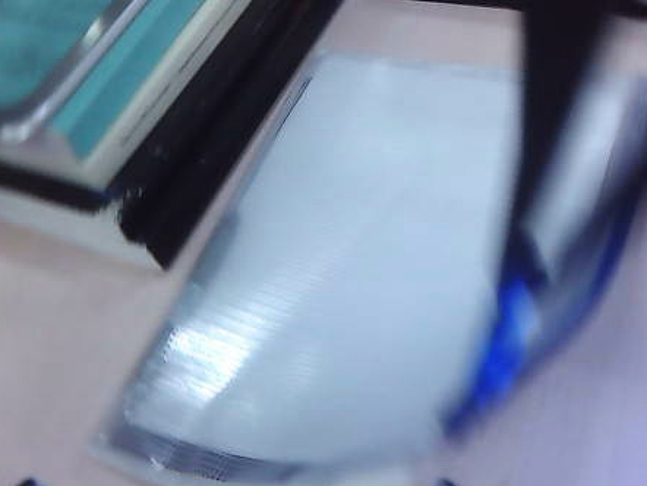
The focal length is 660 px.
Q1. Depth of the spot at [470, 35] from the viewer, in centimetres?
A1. Approx. 49.1 cm

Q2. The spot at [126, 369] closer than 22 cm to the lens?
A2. No

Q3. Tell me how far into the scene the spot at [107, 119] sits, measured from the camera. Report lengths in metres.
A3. Approx. 0.394 m

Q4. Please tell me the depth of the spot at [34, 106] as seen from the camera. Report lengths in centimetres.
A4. Approx. 37.4 cm

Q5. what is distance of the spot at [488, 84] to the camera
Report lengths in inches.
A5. Approx. 18.1 in

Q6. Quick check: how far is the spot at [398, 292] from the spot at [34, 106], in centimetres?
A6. Approx. 23.3 cm

